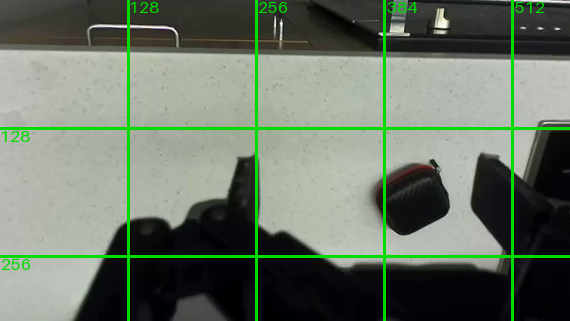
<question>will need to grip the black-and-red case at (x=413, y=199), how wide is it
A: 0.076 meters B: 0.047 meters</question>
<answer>A</answer>
